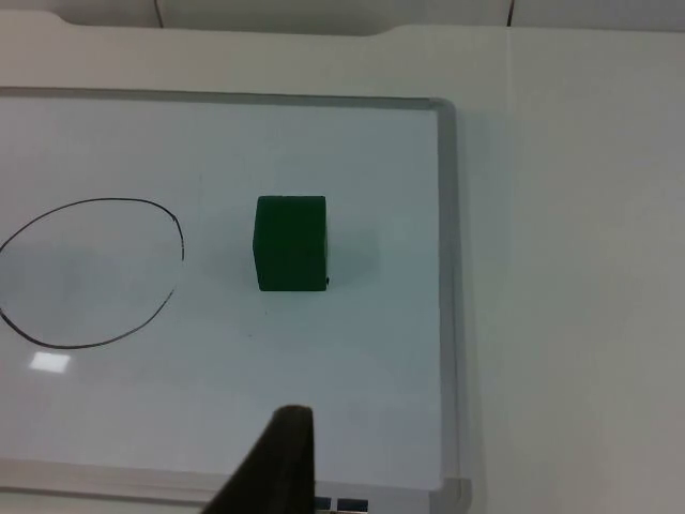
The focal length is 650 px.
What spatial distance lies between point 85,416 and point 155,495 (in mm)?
75

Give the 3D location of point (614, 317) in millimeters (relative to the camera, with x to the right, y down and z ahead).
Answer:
(188, 29, 451)

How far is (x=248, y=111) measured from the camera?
0.606 metres

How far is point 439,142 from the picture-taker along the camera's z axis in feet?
1.874

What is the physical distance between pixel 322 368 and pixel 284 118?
0.270 m

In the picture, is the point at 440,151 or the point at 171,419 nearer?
the point at 171,419

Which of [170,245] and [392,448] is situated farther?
[170,245]

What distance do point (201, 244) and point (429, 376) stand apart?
0.668 feet

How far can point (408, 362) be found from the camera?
42.9 cm

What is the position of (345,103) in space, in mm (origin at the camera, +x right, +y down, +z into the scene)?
(3, -160, 608)

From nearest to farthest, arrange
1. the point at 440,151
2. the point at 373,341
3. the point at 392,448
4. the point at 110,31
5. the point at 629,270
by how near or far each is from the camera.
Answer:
the point at 392,448 → the point at 373,341 → the point at 629,270 → the point at 440,151 → the point at 110,31

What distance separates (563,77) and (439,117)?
0.135 metres

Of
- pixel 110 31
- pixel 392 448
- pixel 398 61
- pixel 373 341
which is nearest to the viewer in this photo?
pixel 392 448

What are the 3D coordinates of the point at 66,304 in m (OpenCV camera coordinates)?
(-0.196, 0.021, 0.470)

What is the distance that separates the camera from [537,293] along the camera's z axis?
466mm

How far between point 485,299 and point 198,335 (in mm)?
203

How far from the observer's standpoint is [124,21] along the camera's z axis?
0.761 meters

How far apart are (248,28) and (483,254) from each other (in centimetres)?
42.8

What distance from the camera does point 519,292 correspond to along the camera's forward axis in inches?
18.41

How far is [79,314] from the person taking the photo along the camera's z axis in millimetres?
464

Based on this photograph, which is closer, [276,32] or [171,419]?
[171,419]

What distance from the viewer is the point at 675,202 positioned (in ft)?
1.699

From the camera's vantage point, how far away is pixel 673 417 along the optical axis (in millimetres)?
403
